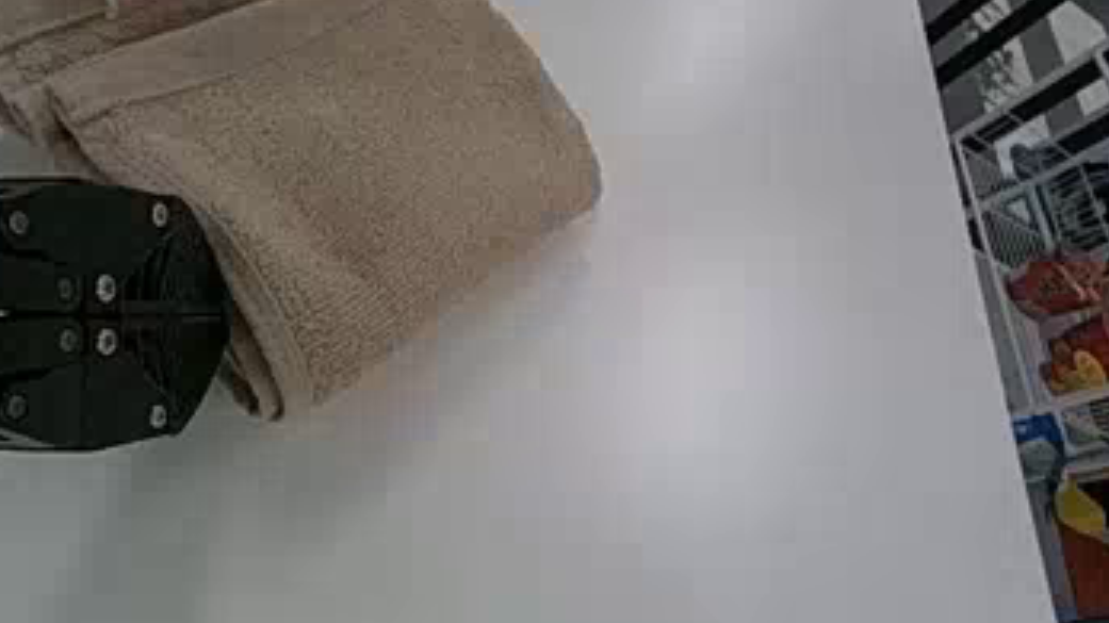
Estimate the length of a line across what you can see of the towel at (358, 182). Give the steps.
Real span ≈ 12.7 cm
Endpoints: (247, 8), (440, 309)
Span in the image = √((440 − 247)² + (309 − 8)²) = 358 px
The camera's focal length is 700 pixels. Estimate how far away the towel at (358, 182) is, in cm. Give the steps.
Distance from the camera = focal length × real span / span in the image = 700 × 12.7 / 358 = 24.8 cm
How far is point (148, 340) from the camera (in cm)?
16.8
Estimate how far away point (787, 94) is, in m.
0.445
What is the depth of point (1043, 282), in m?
1.282
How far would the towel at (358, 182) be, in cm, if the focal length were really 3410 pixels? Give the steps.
Distance from the camera = focal length × real span / span in the image = 3410 × 12.7 / 358 = 121.0 cm
